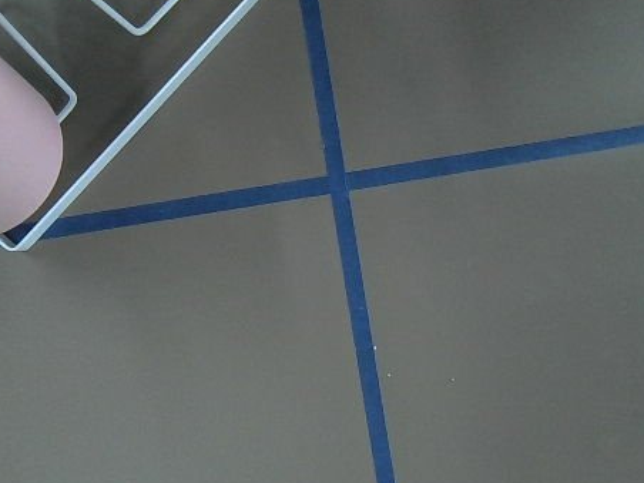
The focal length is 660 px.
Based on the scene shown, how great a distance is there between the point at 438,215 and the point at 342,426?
0.409 ft

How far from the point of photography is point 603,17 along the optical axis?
363 mm

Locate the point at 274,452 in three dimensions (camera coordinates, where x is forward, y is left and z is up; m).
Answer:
(0.351, 0.026, -0.113)

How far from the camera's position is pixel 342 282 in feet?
1.161

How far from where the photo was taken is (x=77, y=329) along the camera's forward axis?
34.7 cm

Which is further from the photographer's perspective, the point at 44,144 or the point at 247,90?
the point at 247,90

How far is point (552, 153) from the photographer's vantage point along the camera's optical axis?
0.360 metres

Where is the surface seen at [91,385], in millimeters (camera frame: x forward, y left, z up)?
(347, 122, -76)

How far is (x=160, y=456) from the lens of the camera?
1.142 feet

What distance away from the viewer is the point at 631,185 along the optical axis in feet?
1.187

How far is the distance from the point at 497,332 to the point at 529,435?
59 millimetres

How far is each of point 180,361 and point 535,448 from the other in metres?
0.198

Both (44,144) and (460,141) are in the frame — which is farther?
(460,141)

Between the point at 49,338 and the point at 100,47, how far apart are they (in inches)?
6.07

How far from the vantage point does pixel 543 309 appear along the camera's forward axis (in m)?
0.358

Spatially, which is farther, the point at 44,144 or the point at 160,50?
the point at 160,50

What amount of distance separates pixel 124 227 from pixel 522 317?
0.218 m

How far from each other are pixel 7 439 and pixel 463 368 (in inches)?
9.68

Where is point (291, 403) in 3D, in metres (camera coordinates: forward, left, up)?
(0.352, 0.016, -0.087)

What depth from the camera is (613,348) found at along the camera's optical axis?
1.181 ft

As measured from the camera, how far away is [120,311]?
1.143 ft
